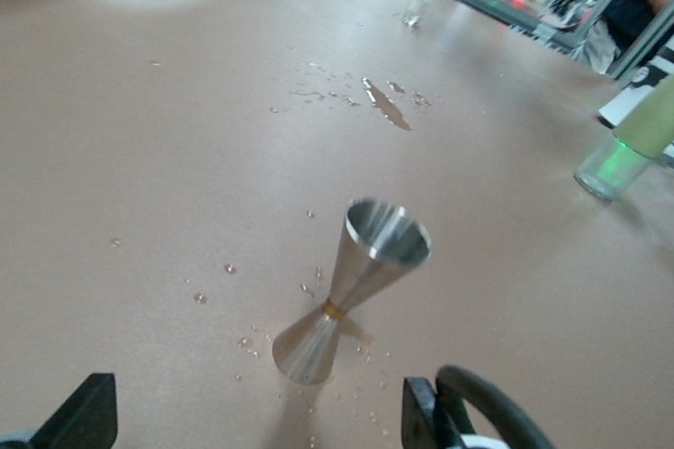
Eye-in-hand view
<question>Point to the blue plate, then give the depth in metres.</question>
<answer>blue plate not found</answer>
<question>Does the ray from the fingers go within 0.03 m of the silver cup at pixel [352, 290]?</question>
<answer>nope</answer>
